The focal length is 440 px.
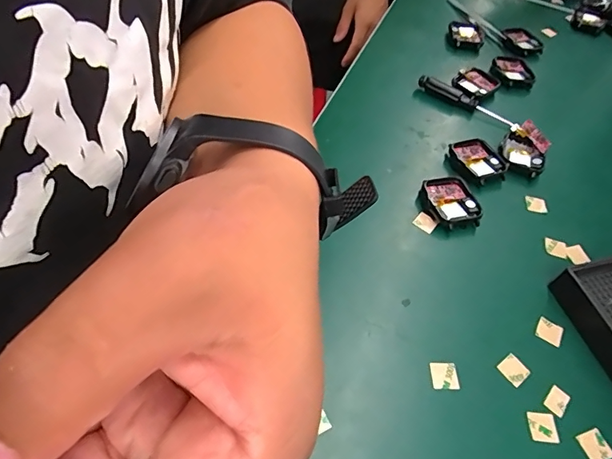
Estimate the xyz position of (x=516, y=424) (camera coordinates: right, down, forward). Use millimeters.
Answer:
(118, 110, 248)

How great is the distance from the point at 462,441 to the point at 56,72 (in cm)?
25.8

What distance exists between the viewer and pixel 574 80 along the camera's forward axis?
466 mm

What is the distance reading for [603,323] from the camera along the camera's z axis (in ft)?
0.885

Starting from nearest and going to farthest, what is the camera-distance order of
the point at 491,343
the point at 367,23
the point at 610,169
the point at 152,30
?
the point at 152,30 < the point at 491,343 < the point at 610,169 < the point at 367,23

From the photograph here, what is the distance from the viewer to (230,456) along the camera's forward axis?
102 mm

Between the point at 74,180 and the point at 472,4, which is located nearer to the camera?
the point at 74,180

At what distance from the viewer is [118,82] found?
18.9cm

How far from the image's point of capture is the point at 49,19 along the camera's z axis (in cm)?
15.4

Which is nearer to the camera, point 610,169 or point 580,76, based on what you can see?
point 610,169

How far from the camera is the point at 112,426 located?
12.3 cm

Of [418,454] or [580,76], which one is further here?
[580,76]

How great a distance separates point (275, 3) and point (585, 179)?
32.2 centimetres

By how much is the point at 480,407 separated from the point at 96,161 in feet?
0.781

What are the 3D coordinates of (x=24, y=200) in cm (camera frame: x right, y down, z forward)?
(-11.0, -1.1, 17.6)

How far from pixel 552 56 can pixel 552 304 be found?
336 millimetres

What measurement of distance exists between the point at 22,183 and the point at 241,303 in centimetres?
11.9

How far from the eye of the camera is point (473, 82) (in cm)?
44.0

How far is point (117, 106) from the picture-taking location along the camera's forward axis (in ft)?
0.636

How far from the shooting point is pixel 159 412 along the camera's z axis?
0.410 feet

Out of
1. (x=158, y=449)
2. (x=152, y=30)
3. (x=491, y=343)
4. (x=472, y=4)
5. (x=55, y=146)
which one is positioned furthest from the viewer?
(x=472, y=4)

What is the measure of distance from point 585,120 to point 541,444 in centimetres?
33.0

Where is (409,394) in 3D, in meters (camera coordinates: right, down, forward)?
(0.059, 0.093, 0.252)
